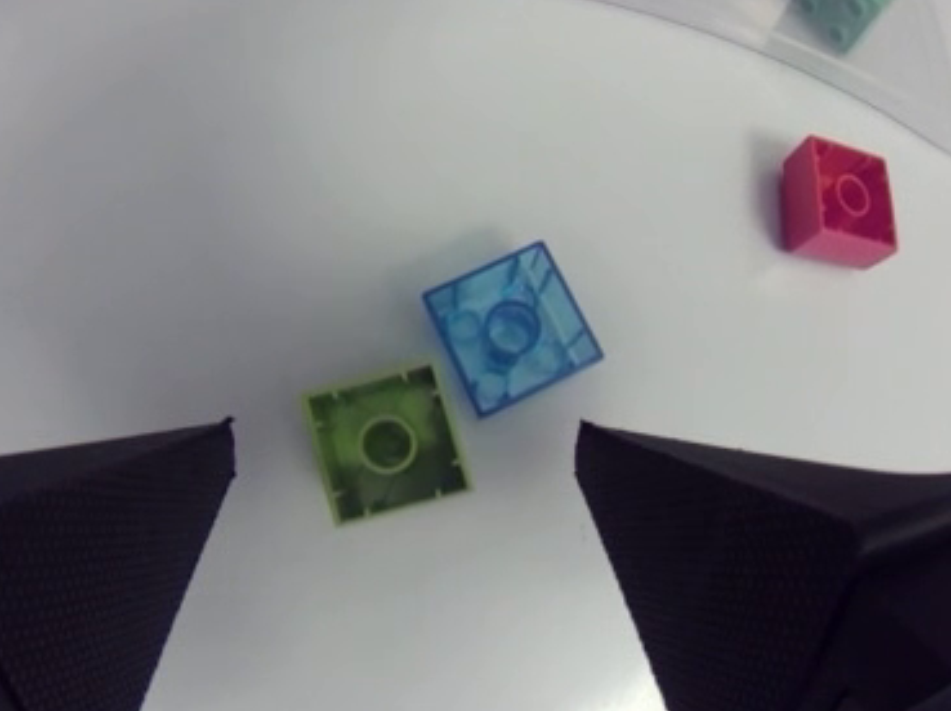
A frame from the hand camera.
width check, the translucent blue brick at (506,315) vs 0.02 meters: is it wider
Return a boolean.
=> True
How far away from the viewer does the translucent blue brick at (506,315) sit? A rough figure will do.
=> About 13 centimeters
